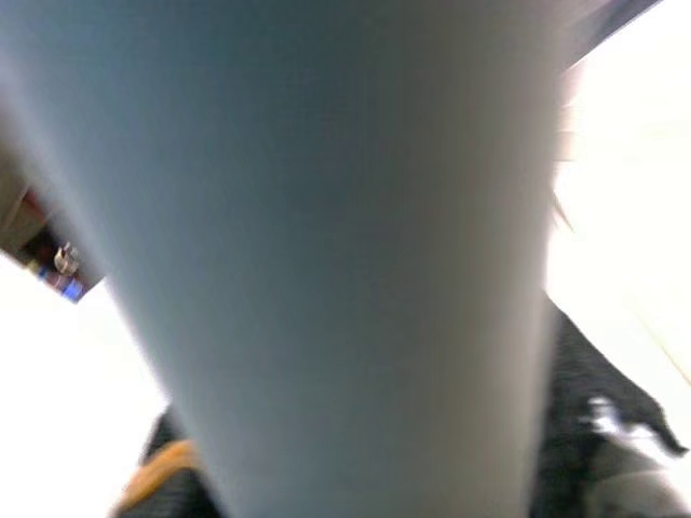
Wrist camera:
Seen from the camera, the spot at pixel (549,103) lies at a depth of 4 centimeters.
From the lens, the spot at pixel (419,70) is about 4 centimeters away.
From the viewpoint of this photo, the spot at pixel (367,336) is 5 centimeters away.
